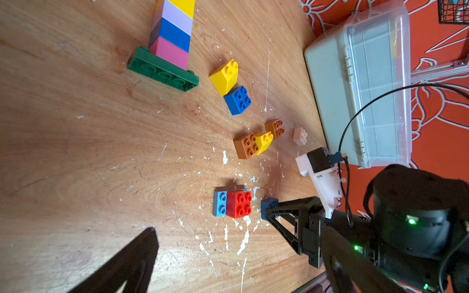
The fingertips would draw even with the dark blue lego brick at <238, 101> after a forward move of 18.8 centimeters.
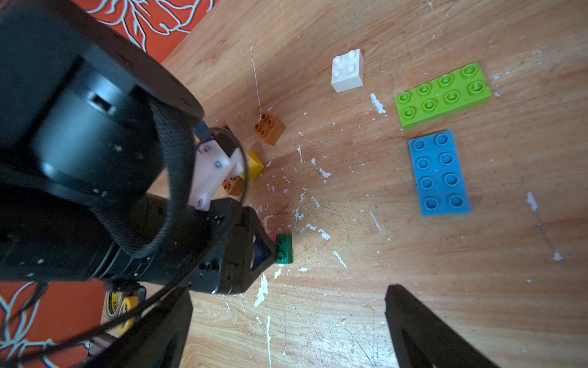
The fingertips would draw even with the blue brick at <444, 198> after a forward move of 8.1 centimeters.
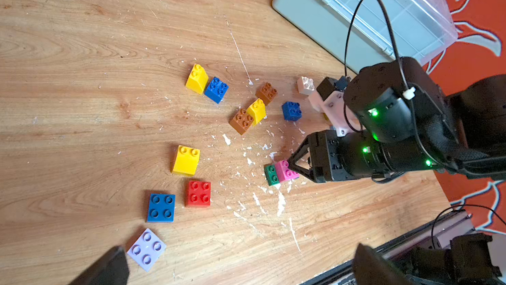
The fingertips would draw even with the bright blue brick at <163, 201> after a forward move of 16.2 centimeters.
